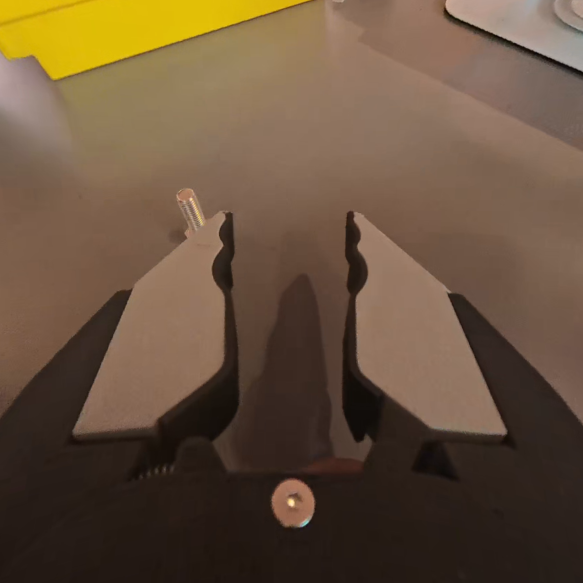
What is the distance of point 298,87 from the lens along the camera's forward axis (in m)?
0.270

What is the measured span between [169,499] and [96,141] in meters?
0.276

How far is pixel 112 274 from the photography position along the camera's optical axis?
0.677 feet

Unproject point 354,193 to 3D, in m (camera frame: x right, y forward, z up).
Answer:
(0.039, 0.220, 0.062)

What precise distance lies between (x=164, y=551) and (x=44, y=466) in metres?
0.026

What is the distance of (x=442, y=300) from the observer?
0.302 ft

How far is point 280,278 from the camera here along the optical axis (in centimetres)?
19.8

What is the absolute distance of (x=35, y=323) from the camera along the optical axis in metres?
0.196

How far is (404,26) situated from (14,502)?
38.6cm

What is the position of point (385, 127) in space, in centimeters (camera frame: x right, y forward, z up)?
(6.6, 24.4, 11.6)

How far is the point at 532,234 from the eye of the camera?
0.652ft

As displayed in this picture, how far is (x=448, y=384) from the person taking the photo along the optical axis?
73 millimetres

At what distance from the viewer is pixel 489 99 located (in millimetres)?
250

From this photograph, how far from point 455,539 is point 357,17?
0.389 meters

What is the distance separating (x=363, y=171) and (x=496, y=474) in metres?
0.198

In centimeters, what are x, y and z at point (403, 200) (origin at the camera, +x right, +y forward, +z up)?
(6.7, 21.5, 5.6)

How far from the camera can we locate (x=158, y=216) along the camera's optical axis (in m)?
0.222
